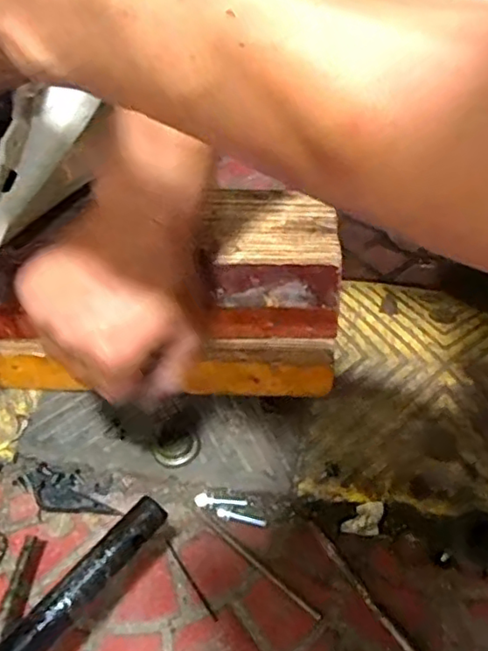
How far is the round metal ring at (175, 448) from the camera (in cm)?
53.1
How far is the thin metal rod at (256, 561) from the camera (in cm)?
47.5
